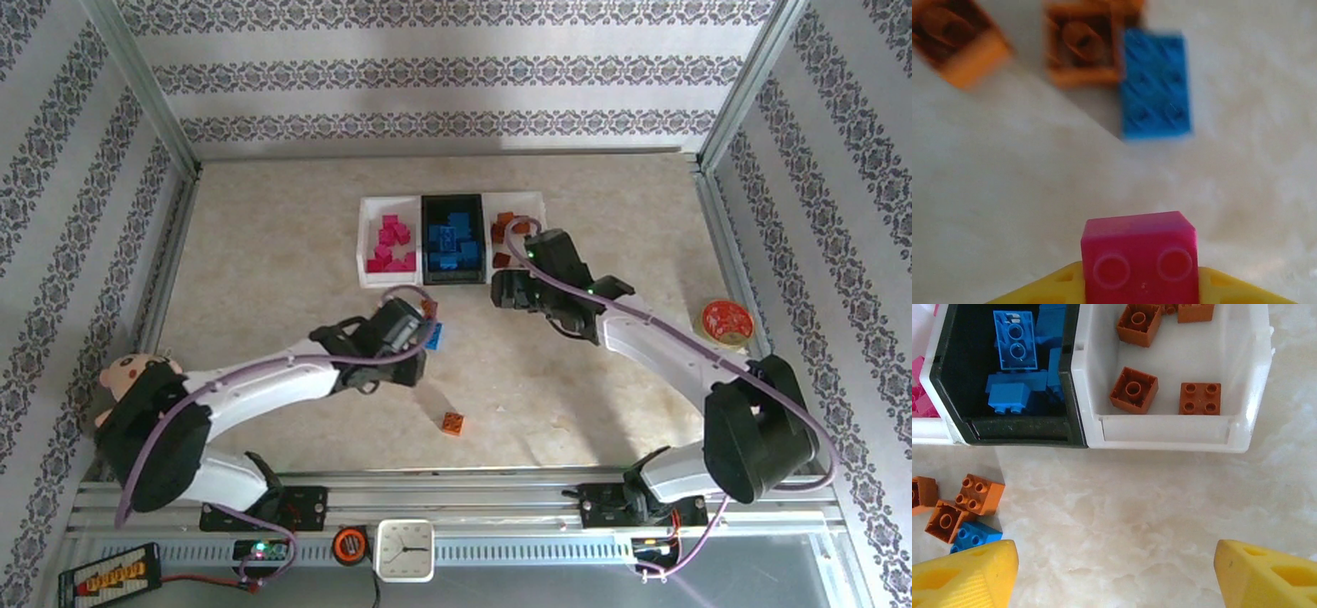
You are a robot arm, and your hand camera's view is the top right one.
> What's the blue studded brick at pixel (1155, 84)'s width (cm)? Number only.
3.1
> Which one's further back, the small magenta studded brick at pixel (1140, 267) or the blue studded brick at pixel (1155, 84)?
blue studded brick
